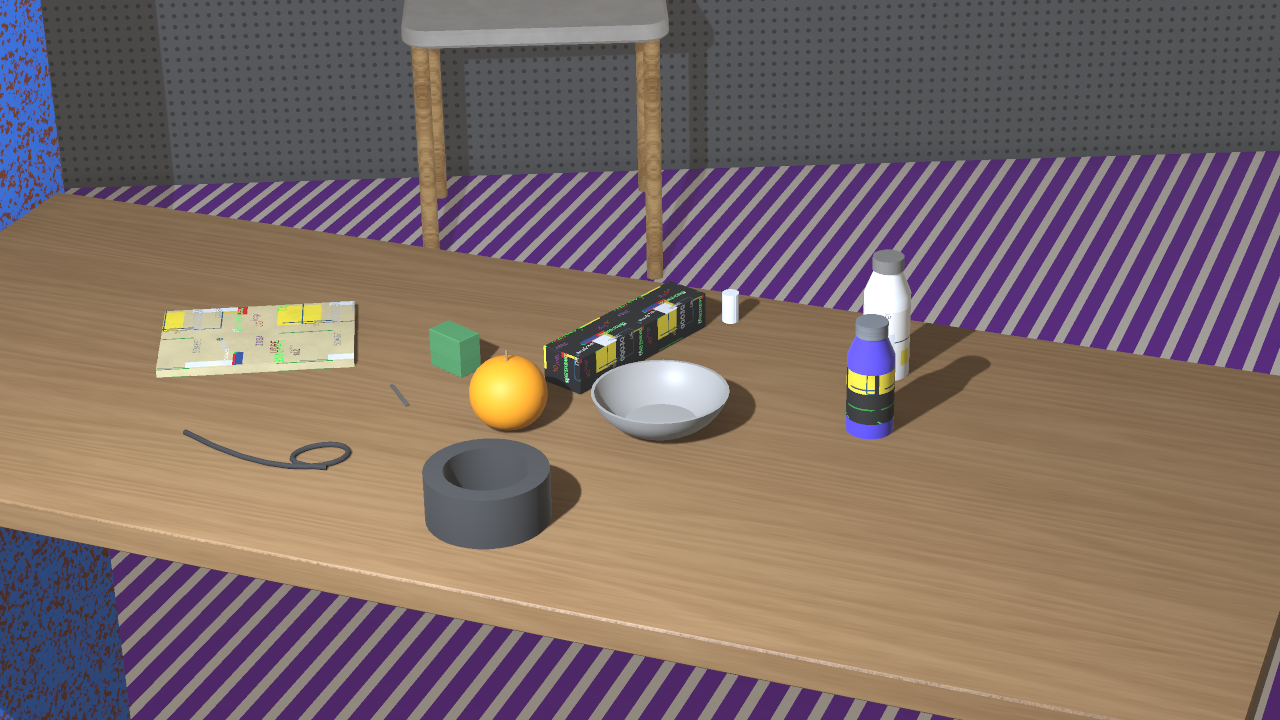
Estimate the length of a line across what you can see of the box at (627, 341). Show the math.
True span: about 5.6 cm
Edges: (612, 311), (637, 361)
Span in the image = sqrt((637 - 612)^2 + (361 - 311)^2) = 56 px
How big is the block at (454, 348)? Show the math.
True span: about 5.2 cm
Edges: (453, 322), (456, 375)
Span in the image = sqrt((456 - 453)^2 + (375 - 322)^2) = 53 px
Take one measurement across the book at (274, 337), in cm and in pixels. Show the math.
True span: about 19.1 cm
Edges: (160, 344), (354, 333)
Span in the image = sqrt((354 - 160)^2 + (344 - 333)^2) = 194 px
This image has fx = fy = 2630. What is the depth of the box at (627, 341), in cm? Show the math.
Distance = focal length * true span / span in the image = 2630 * 5.6 / 56 = 263.0 cm
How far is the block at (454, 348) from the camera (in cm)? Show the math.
Distance = focal length * true span / span in the image = 2630 * 5.2 / 53 = 258.0 cm
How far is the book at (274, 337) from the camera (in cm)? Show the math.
Distance = focal length * true span / span in the image = 2630 * 19.1 / 194 = 258.9 cm
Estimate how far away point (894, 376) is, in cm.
241.1
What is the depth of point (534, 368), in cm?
243.3
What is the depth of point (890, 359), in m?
2.395
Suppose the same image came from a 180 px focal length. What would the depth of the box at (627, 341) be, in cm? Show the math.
Distance = focal length * true span / span in the image = 180 * 5.6 / 56 = 18.0 cm
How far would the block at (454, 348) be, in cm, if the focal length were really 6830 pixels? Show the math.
Distance = focal length * true span / span in the image = 6830 * 5.2 / 53 = 670.1 cm
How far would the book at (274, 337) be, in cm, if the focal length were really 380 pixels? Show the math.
Distance = focal length * true span / span in the image = 380 * 19.1 / 194 = 37.4 cm
